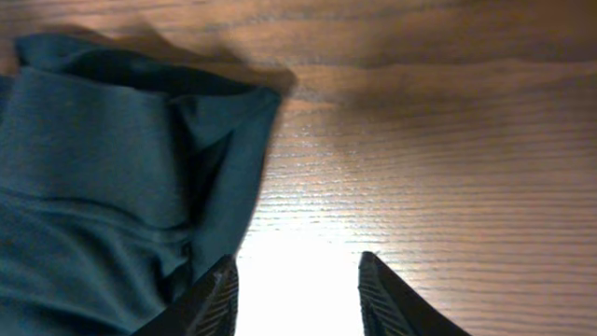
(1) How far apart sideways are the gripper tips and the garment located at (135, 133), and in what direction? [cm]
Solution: 8.8 left
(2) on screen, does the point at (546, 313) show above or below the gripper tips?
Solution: below
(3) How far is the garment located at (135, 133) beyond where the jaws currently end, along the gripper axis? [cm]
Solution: 8.5
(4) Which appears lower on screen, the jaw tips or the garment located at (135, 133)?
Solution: the jaw tips
